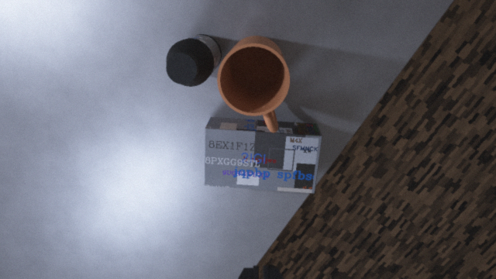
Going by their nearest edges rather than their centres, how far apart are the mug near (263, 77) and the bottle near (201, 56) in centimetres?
0.9 centimeters.
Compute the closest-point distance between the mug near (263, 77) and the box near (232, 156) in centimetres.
0.7 centimeters.
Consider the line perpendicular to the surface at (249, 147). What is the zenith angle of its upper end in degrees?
0 degrees.
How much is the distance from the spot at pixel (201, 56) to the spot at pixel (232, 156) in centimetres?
14.2 centimeters.
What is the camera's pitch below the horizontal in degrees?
70 degrees.
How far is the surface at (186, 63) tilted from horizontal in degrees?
0 degrees.
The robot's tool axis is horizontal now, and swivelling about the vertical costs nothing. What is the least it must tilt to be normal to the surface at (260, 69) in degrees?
90 degrees.
